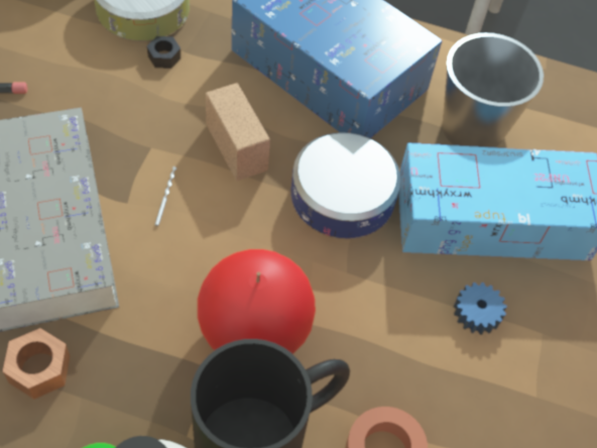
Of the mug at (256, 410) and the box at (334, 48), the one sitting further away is the box.
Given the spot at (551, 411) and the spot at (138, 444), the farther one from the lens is the spot at (551, 411).
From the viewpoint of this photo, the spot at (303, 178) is 68.3 centimeters away.
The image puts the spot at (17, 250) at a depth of 63.1 centimeters.
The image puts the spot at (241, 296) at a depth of 57.9 centimeters.
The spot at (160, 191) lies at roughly 70.9 centimeters from the camera.
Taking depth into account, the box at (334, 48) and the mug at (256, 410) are 30.1 centimeters apart.
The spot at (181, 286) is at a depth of 66.4 centimeters.
